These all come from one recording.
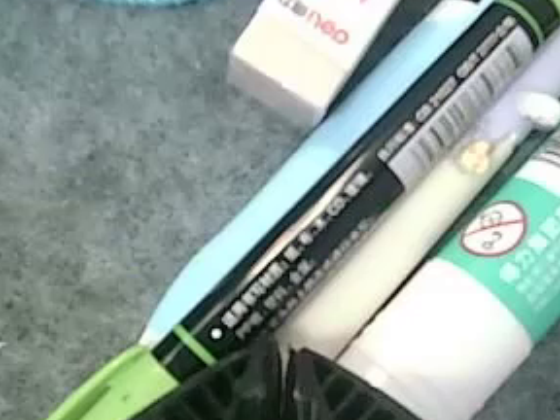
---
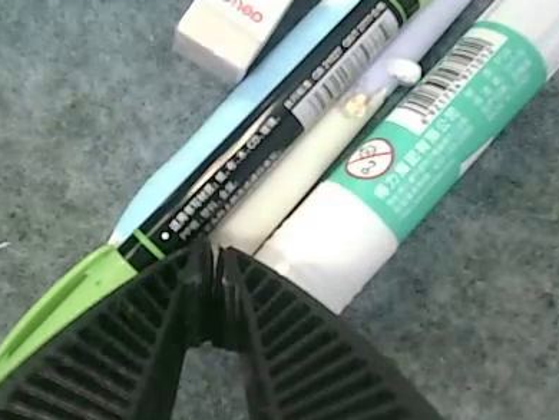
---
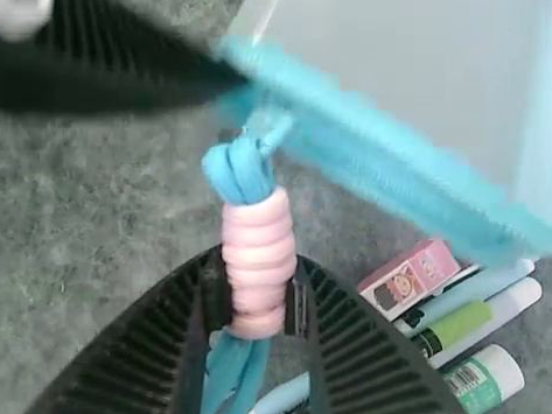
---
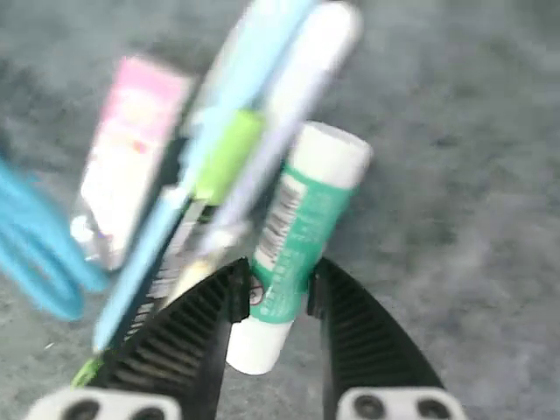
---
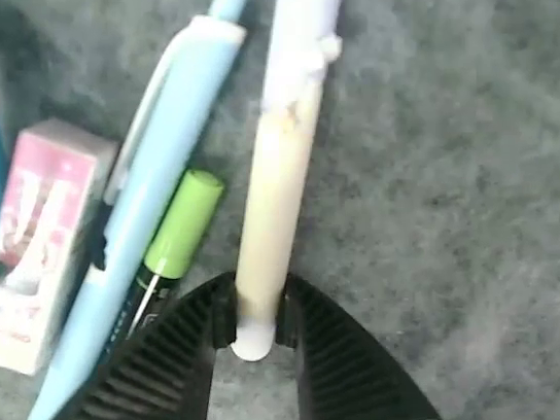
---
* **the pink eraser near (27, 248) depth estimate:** 100 mm.
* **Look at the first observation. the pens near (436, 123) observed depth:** 122 mm.
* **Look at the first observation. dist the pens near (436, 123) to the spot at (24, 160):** 61 mm.
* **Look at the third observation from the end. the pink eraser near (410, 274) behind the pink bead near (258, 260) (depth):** 77 mm.
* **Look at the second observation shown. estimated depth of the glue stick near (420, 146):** 126 mm.
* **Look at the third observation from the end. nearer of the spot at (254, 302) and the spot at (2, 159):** The spot at (254, 302).
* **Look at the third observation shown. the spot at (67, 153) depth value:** 198 mm.
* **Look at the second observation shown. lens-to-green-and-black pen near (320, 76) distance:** 122 mm.
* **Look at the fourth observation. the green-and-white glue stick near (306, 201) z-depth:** 107 mm.
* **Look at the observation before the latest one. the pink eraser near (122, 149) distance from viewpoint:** 101 mm.
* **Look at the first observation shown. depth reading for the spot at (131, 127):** 136 mm.
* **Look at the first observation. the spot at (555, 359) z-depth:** 135 mm.
